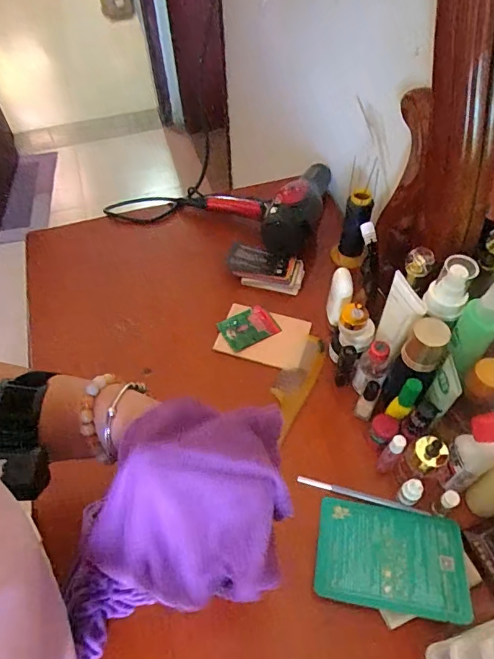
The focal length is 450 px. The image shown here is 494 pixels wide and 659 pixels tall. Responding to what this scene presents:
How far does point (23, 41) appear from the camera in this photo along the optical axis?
2.131 metres

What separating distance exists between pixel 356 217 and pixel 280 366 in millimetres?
257

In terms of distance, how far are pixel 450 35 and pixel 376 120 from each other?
0.221 m

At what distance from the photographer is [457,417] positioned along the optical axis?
19.15 inches

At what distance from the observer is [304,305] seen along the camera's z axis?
2.681 feet

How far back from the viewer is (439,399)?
0.489 meters

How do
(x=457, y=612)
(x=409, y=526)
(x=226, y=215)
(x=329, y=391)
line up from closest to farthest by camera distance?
(x=457, y=612), (x=409, y=526), (x=329, y=391), (x=226, y=215)

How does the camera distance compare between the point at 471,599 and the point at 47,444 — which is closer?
the point at 47,444

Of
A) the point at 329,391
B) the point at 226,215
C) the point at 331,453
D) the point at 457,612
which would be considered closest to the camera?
the point at 457,612

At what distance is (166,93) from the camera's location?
6.594ft

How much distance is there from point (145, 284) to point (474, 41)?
0.639 metres

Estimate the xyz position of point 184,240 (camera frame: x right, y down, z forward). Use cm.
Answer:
(-11.5, -16.2, 82.3)

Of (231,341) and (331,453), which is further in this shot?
(231,341)

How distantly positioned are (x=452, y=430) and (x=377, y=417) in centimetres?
8.3

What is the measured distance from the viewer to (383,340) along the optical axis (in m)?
0.546

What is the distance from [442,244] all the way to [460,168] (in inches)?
3.37

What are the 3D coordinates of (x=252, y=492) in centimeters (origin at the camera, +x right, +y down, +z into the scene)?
(0.4, 10.1, 28.0)

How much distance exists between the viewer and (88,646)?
41.9 cm

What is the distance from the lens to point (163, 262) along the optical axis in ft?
2.789

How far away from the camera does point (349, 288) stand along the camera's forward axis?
1.905ft

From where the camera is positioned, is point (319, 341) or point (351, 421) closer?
point (351, 421)

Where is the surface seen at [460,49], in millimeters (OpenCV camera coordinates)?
(204, -267, 430)

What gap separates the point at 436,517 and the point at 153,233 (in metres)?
0.631
